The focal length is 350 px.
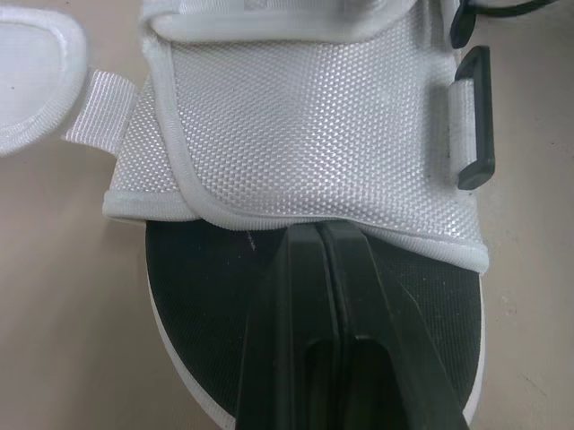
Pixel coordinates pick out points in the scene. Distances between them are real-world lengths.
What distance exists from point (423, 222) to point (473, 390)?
0.05 metres

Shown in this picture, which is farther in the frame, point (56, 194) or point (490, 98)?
point (56, 194)

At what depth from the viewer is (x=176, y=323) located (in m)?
0.10

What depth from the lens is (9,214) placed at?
0.15m

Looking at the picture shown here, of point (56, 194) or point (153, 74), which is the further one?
point (56, 194)

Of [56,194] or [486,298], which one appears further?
[56,194]

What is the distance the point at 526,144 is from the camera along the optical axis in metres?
0.15

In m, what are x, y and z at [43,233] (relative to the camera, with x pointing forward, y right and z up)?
(0.142, -0.100, -0.007)

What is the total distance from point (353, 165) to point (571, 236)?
3.46 inches

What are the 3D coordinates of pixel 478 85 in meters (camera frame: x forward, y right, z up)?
(0.096, 0.053, 0.036)

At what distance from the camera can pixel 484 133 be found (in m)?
0.09

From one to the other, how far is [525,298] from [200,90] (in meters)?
0.12

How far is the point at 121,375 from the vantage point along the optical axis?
0.10 meters

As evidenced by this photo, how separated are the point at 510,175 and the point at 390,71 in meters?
0.07

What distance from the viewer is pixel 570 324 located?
10.3 centimetres

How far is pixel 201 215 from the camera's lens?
9.8cm

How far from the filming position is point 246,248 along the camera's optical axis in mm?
95

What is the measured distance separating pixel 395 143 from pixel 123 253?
101mm

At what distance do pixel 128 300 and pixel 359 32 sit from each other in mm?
109

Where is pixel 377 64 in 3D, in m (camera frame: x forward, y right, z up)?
(0.101, 0.026, 0.044)

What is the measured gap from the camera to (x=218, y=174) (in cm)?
9.4
